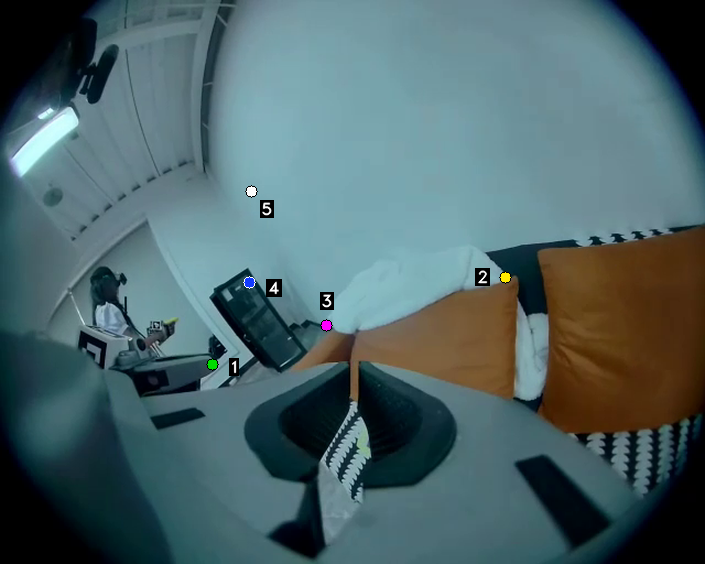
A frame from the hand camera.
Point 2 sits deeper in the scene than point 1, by 15.3 centimetres.
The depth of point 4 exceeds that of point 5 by 26.9 centimetres.
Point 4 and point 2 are 169.0 centimetres apart.
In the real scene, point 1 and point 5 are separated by 140.1 centimetres, point to point.
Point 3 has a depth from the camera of 176.2 centimetres.
